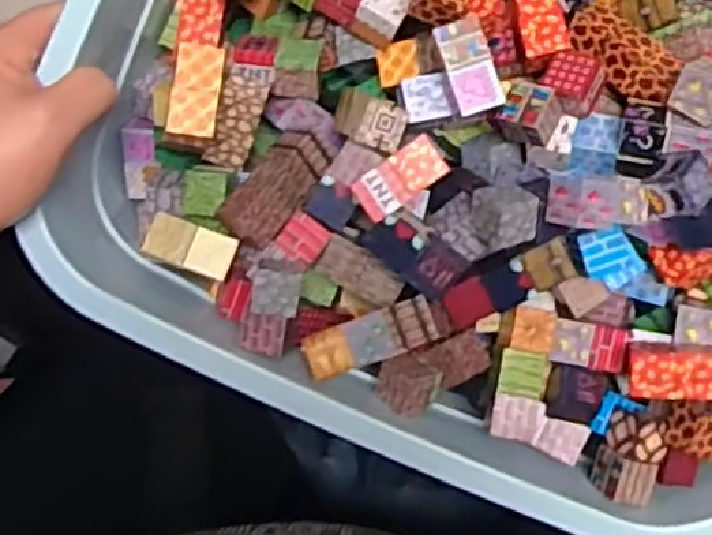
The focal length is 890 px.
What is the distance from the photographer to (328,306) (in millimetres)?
443

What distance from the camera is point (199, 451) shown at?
47.1cm

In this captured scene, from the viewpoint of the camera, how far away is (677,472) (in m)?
0.426

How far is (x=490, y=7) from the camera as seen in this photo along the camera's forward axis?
0.402 m

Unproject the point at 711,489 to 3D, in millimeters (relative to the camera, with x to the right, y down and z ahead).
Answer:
(165, 102, 415)

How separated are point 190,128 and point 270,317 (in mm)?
90

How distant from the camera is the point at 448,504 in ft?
2.096

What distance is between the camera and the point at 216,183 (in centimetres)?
41.1

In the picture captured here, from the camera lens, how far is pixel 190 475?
1.571ft

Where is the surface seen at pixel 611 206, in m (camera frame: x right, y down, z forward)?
(0.108, -0.026, 0.369)

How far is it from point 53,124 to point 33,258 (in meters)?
0.065

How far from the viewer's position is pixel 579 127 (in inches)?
15.71

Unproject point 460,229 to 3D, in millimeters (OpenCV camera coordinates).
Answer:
(47, -18, 398)

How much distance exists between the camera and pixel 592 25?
399 millimetres
